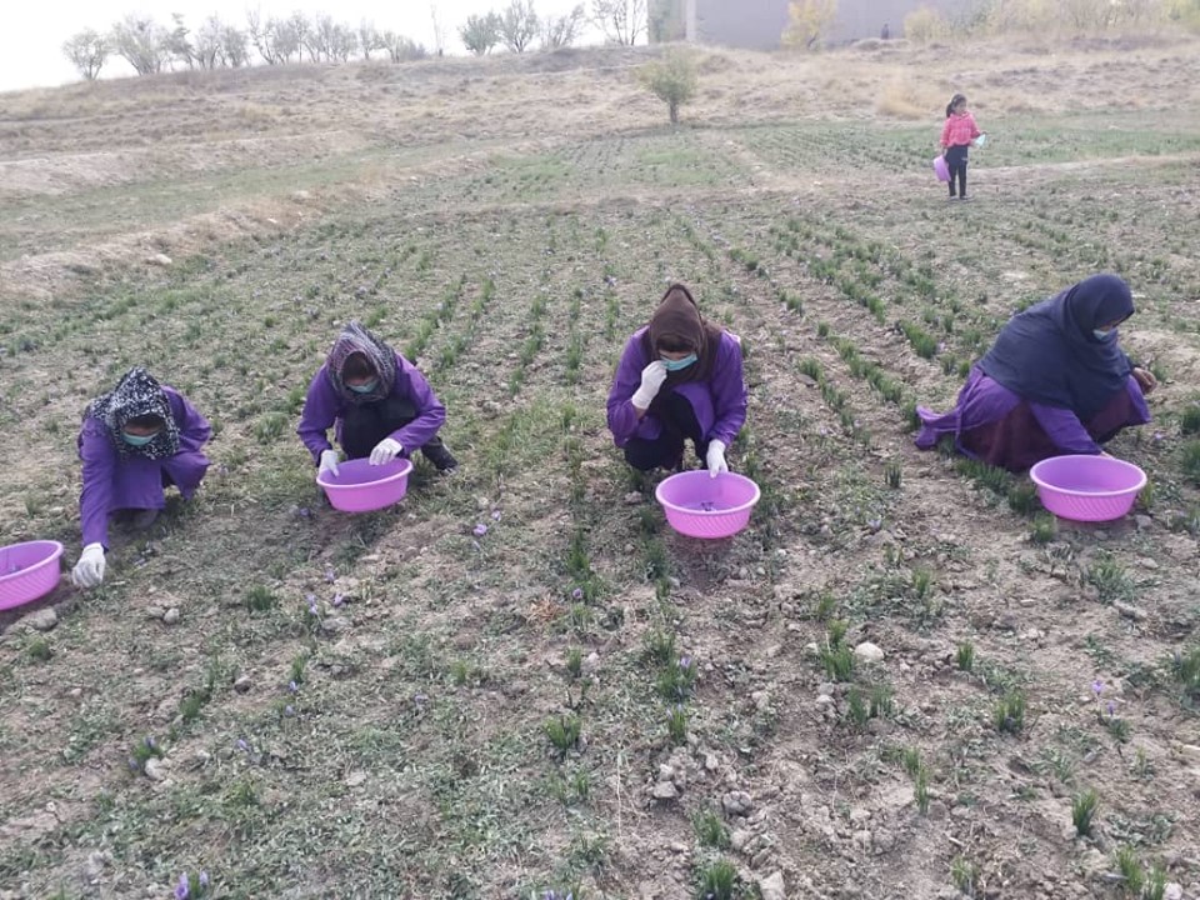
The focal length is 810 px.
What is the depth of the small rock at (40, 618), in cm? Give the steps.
Endpoints: (16, 627), (58, 616)
True size ≈ 21.6 cm
Size in the image = √((58 - 16)² + (627 - 616)²) = 43 px
Depth = focal length × true size / size in the image = 810 × 21.6 / 43 = 406.9 cm
